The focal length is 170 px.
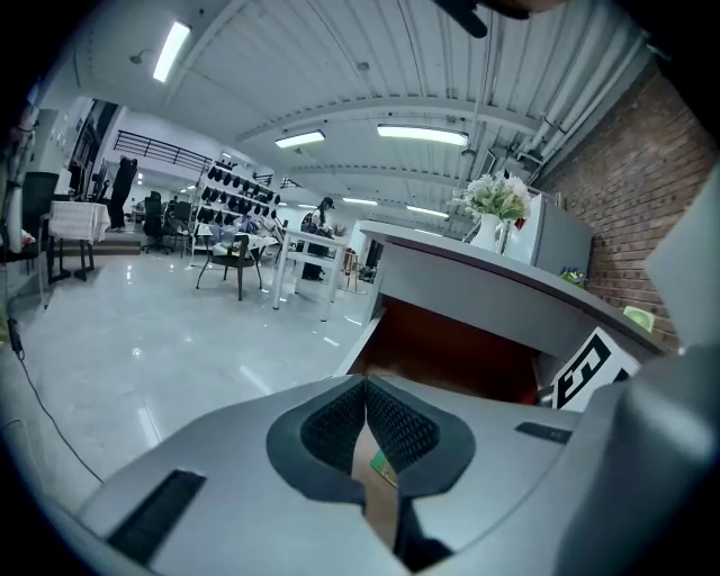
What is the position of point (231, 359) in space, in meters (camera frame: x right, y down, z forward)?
(-0.772, 0.411, 0.805)

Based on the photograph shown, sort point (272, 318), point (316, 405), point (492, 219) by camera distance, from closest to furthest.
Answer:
point (316, 405), point (492, 219), point (272, 318)

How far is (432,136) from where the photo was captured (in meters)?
1.65

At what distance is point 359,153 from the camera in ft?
10.06

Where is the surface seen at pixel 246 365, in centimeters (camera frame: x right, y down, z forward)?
(-66.7, 43.5, 81.6)

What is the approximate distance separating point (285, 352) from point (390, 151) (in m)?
3.70

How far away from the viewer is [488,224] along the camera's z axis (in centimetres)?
44.6

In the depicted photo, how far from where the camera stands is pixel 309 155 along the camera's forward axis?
3289 mm

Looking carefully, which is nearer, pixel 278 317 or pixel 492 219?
pixel 492 219

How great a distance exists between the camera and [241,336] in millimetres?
1023

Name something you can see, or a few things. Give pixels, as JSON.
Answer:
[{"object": "drawer", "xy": [450, 352]}]

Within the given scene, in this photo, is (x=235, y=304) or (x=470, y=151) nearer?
(x=235, y=304)

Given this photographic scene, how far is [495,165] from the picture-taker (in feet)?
5.94

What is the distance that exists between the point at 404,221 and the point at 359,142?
99.51 inches

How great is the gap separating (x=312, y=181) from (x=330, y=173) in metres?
0.68

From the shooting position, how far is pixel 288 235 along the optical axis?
141.7 cm

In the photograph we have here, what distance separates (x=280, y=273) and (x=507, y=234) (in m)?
2.18

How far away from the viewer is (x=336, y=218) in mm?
4725
